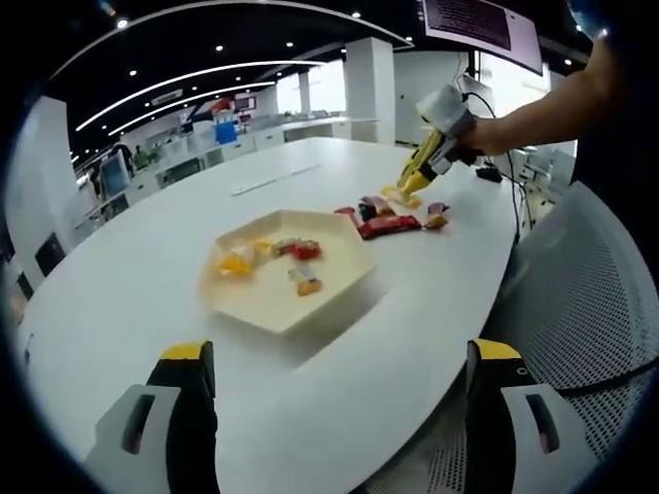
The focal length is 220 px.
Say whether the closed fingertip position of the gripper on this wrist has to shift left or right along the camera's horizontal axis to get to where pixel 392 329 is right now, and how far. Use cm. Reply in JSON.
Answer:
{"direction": "right", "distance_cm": 5.5}

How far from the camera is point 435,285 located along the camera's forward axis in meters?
0.233

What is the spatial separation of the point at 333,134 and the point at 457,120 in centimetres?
302.9

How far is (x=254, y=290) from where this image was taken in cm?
23.5

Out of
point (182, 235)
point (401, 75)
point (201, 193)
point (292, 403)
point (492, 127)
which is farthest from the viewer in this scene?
point (401, 75)

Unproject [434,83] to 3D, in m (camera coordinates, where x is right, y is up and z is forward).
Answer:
(1.993, 3.451, 3.205)

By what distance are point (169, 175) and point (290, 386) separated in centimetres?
322.1

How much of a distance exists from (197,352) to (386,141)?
455.3 centimetres

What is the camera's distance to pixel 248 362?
6.65 inches

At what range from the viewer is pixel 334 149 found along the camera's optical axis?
2.855ft

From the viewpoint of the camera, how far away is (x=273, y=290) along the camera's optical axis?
235 mm

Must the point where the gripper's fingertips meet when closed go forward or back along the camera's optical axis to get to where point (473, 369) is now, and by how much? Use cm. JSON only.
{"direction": "back", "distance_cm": 4.8}

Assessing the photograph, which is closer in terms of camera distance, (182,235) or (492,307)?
(492,307)

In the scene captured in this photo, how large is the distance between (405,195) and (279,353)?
33.5 cm

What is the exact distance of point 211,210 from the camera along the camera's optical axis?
1.498 ft

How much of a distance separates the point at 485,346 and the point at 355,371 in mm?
112

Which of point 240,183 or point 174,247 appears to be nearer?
point 174,247

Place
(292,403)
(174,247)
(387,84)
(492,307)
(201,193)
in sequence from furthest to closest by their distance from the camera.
(387,84) > (201,193) > (174,247) > (492,307) > (292,403)

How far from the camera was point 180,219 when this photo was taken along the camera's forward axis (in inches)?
17.21

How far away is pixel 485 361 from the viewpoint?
70mm

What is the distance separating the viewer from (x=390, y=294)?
0.749 feet

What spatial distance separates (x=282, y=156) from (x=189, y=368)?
2.950ft

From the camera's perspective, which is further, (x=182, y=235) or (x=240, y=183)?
(x=240, y=183)

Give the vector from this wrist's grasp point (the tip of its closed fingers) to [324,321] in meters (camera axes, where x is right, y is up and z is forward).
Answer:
(-0.010, -0.020, 0.082)

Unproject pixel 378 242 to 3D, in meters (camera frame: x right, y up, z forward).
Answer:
(0.058, 0.011, 0.308)

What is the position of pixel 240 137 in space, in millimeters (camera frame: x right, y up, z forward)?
(-1159, 1335, 2146)

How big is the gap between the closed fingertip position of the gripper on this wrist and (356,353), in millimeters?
69
